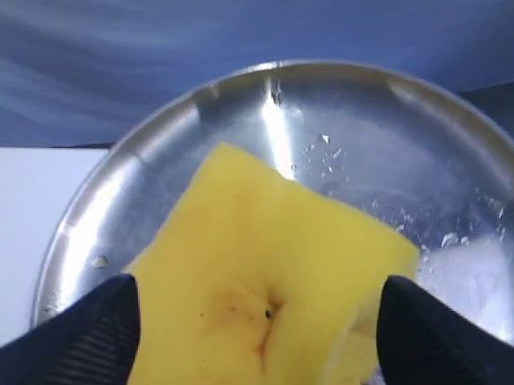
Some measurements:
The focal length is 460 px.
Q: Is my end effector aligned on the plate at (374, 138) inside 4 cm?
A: no
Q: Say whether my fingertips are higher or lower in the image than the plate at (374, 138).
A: lower
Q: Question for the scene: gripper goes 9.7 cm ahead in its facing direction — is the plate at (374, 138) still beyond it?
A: yes
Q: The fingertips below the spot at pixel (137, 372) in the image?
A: no
